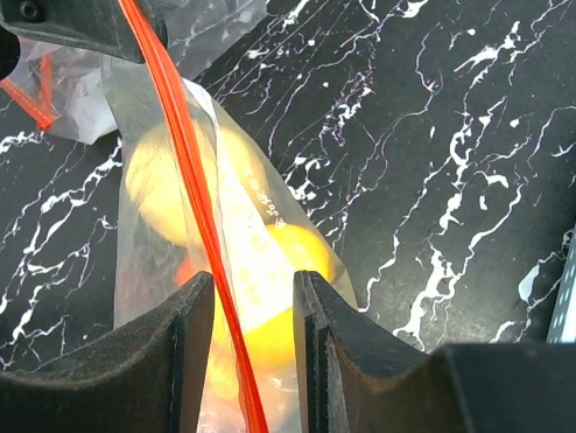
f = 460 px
What depth would a depth sensor at the camera report for the spot at (432, 81) in centimetres?
37.8 centimeters from the camera.
Looking at this photo, is the spot at (350, 196) or the spot at (166, 369) farther from where the picture was taken?
The more distant is the spot at (350, 196).
camera to the spot at (415, 220) distance pls
Answer in centimetres.
Around 34.6 centimeters.
